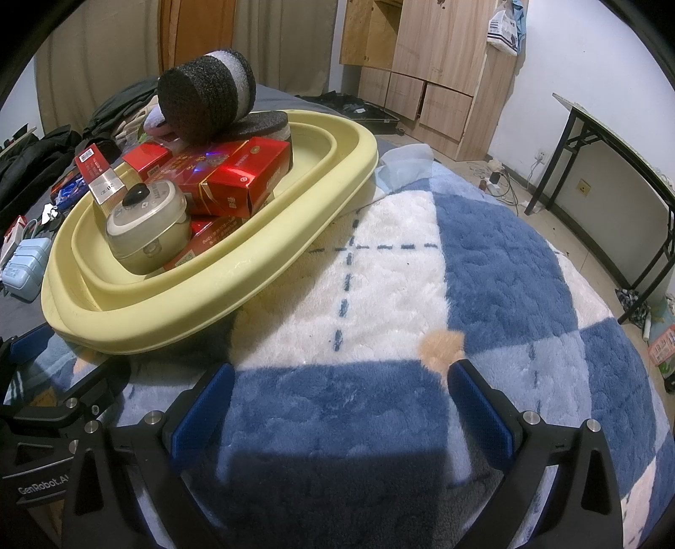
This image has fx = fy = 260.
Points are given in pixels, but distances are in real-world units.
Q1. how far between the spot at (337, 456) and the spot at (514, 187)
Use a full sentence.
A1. The distance from the spot at (337, 456) to the spot at (514, 187) is 187.9cm.

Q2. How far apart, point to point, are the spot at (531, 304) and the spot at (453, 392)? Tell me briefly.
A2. The spot at (531, 304) and the spot at (453, 392) are 8.4cm apart.

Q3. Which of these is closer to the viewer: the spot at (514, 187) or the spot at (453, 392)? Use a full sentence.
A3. For the spot at (514, 187) versus the spot at (453, 392), closer to the camera is the spot at (453, 392).

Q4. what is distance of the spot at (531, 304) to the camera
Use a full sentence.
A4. Looking through the camera, the spot at (531, 304) is about 12.8cm away.

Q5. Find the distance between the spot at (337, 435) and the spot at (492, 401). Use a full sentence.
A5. Between the spot at (337, 435) and the spot at (492, 401), the distance is 5.9cm.

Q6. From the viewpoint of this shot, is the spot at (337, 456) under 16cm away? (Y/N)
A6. Y

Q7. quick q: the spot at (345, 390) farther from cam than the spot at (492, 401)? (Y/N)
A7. Y

